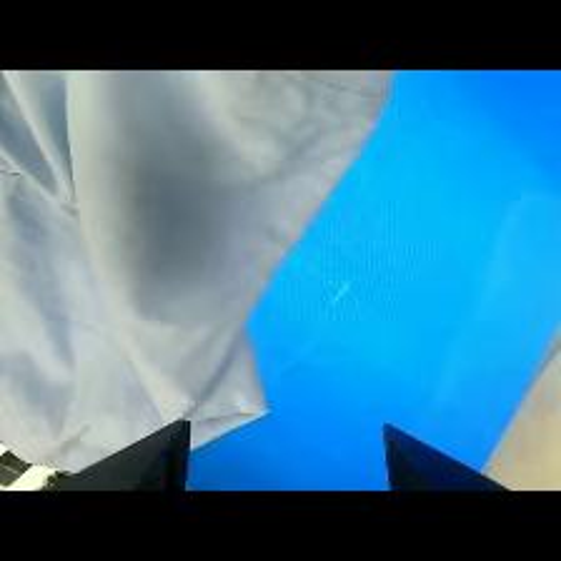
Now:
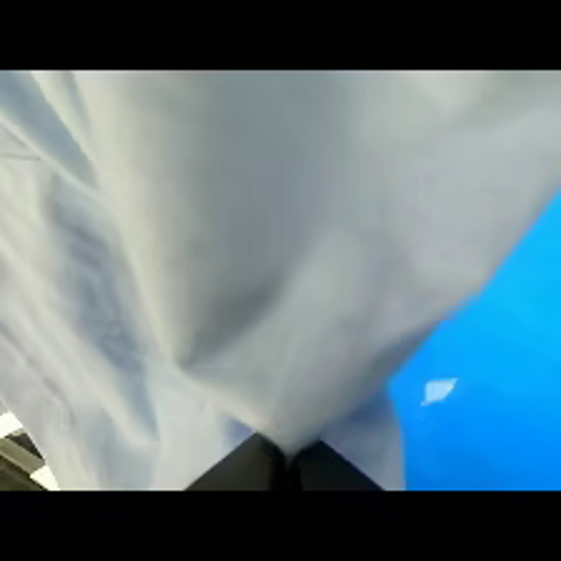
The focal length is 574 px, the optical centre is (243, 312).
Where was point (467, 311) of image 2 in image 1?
[283, 270]
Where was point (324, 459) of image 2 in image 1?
on the gripper
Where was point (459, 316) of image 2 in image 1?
[279, 273]
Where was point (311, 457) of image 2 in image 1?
on the gripper
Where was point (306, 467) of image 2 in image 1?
on the gripper
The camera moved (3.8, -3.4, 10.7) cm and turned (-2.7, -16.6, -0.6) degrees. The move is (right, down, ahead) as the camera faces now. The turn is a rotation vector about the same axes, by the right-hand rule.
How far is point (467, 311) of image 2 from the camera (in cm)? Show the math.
In image 1: (283, 270)
Lens distortion: small
With the camera's turn undone = (283, 270) rotated by (2.7, 16.6, 0.6) degrees = (460, 240)
Shift in y = 240 - 311 = -71 px
Pixels from centre = 240 - 312 = -72 px
Depth = (focal length * move down - pixels from centre * move ahead) / shift = (574 * (-3.4) - (-72) * 10.7) / (-71) = (-1951.6 - (-770.4)) / (-71) = -1181.2 / (-71) = 16.6 cm
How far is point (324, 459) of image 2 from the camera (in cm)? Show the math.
In image 1: it moves with the camera, so can't triangulate
Depth by eye ≈ 13.2 cm
